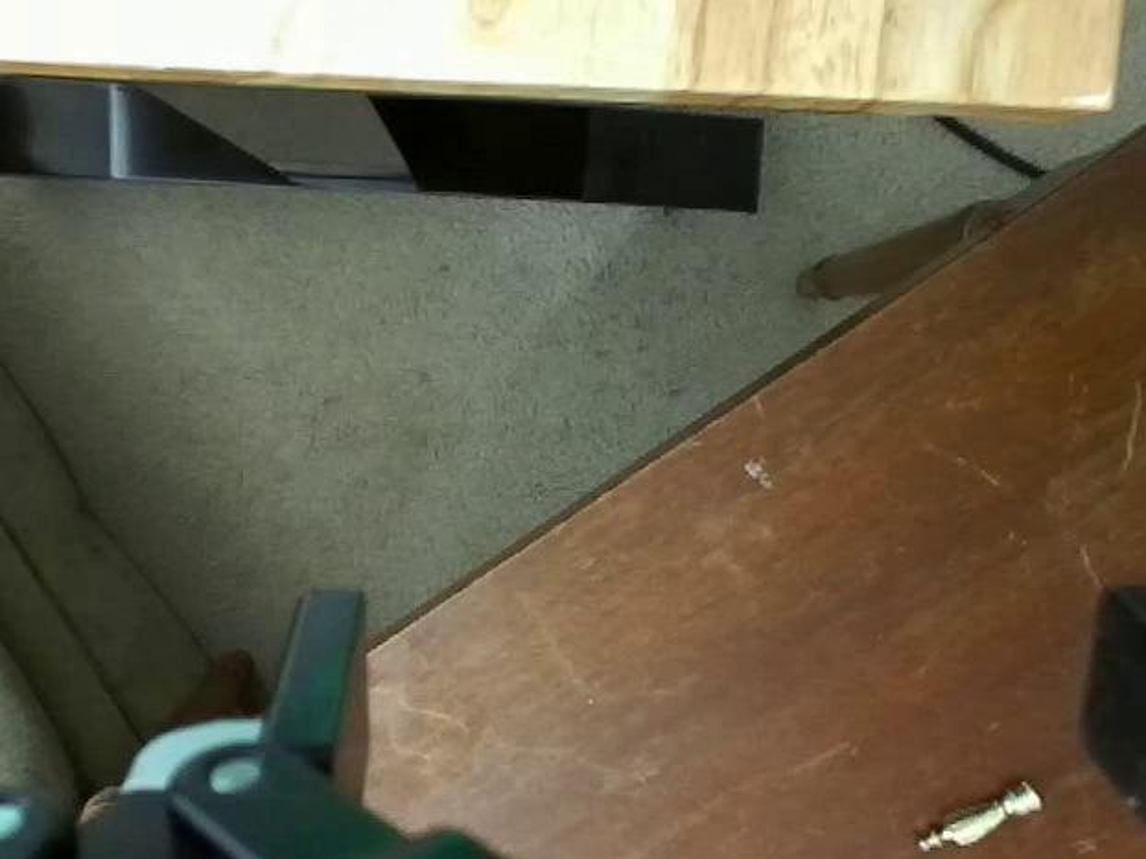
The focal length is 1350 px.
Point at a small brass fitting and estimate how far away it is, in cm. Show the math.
Pixel: (975, 821)
Opposite edges: (922, 849), (1036, 793)
Apparent size = sqrt((1036 - 922)^2 + (849 - 793)^2) = 127 px
Physical size ≈ 5.7 cm
Distance from the camera = focal length * physical size / apparent size = 1350 * 5.7 / 127 = 60.6 cm
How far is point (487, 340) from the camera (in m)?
1.131
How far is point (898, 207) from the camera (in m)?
1.100
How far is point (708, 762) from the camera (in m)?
0.614
